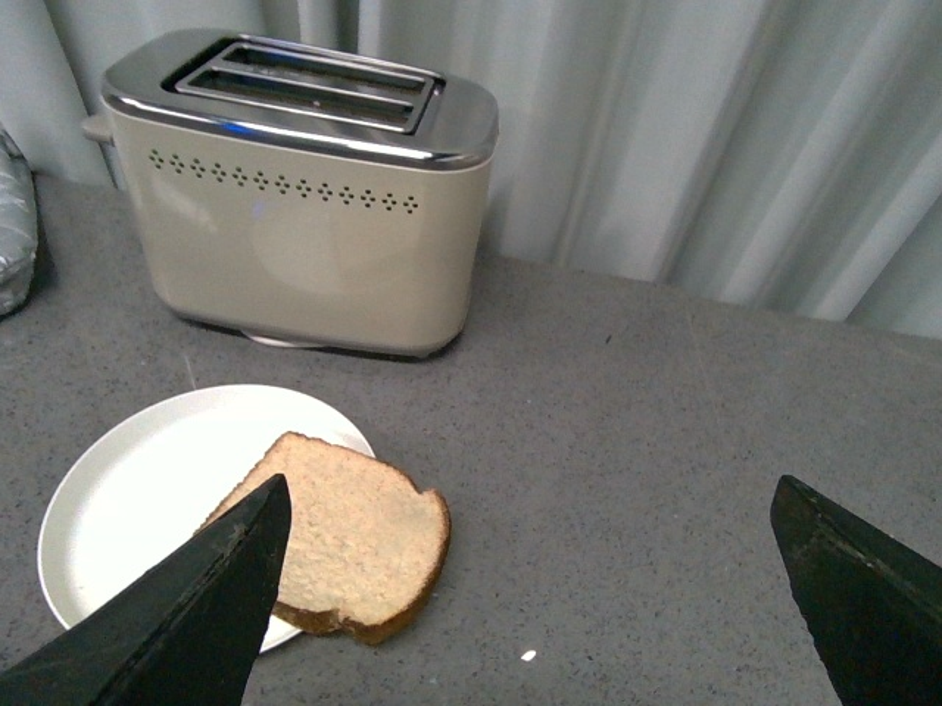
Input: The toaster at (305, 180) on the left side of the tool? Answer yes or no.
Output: yes
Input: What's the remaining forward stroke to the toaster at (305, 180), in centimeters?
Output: around 29.5 centimeters
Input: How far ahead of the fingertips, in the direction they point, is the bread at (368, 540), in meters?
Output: around 0.156 meters
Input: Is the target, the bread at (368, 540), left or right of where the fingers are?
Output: left
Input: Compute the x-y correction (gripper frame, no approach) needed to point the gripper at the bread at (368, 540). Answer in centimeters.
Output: left: 6.6 centimeters, down: 18.0 centimeters
